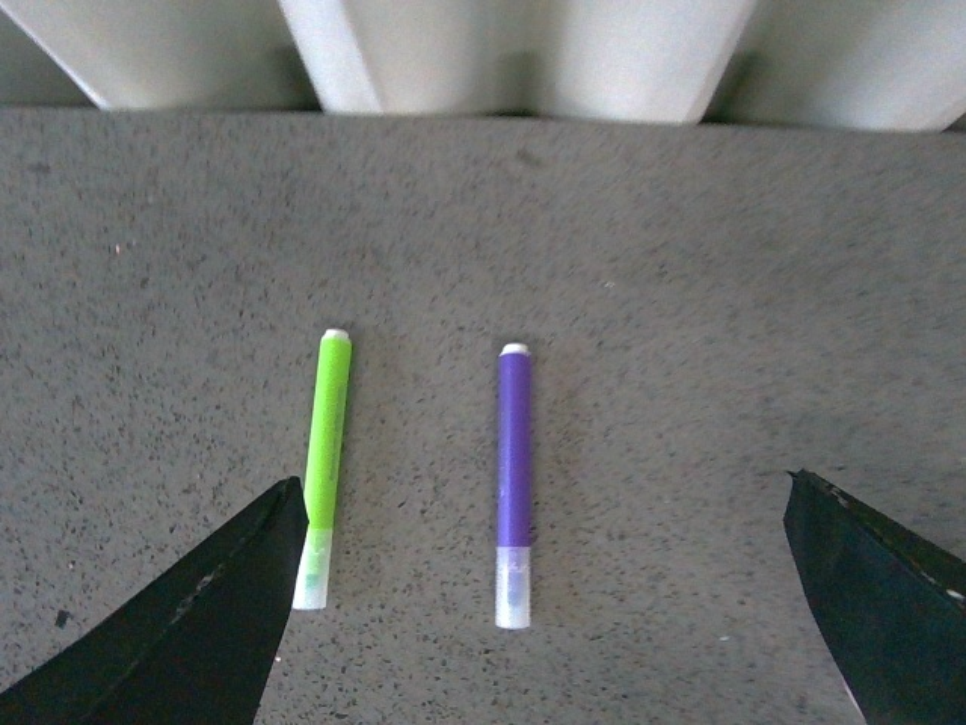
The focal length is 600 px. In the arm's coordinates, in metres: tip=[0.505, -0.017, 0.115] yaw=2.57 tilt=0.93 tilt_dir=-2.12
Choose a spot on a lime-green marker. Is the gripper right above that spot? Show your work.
Lime-green marker: at (323, 461)
Where the gripper would land: (505, 579)
Offset right in the image ≈ -0.087 m
Offset up in the image ≈ 0.051 m
Image right, in the arm's axes = (cos(yaw), sin(yaw)) = (cos(2.57), sin(2.57)) = (-0.841, 0.541)
Image up, in the arm's axes = (-sin(yaw), cos(yaw)) = (-0.541, -0.841)
Move = offset right × image right + offset up × image up = -0.087 × (-0.841, 0.541) + 0.051 × (-0.541, -0.841) = (0.046, -0.090) m
New position = tip + move = (0.505, -0.017) + (0.046, -0.090) = (0.551, -0.107) m
Distance to move = √(0.046² + (-0.090)²) = 0.101 m
Lined up (within 0.02 m)? 0.101 ≥ 0.02, so no
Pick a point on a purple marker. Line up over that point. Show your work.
Purple marker: at (515, 484)
Where the gripper would land: (505, 579)
Offset right in the image ≈ 0.004 m
Offset up in the image ≈ 0.043 m
Image right, in the arm's axes = (cos(yaw), sin(yaw)) = (cos(2.57), sin(2.57)) = (-0.841, 0.541)
Image up, in the arm's axes = (-sin(yaw), cos(yaw)) = (-0.541, -0.841)
Move = offset right × image right + offset up × image up = 0.004 × (-0.841, 0.541) + 0.043 × (-0.541, -0.841) = (-0.027, -0.034) m
New position = tip + move = (0.505, -0.017) + (-0.027, -0.034) = (0.478, -0.051) m
Distance to move = √((-0.027)² + (-0.034)²) = 0.043 m
Lined up before moving (within 0.02 m)? 0.043 ≥ 0.02, so no
